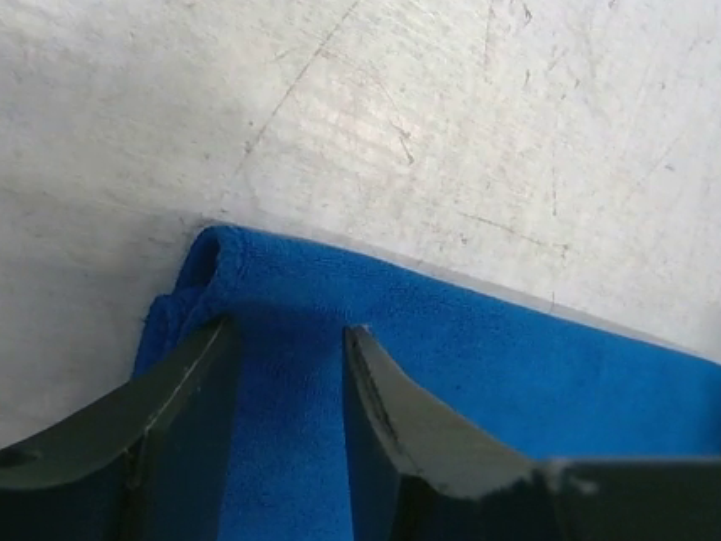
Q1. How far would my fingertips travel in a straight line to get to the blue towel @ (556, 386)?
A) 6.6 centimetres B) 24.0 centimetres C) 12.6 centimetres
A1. C) 12.6 centimetres

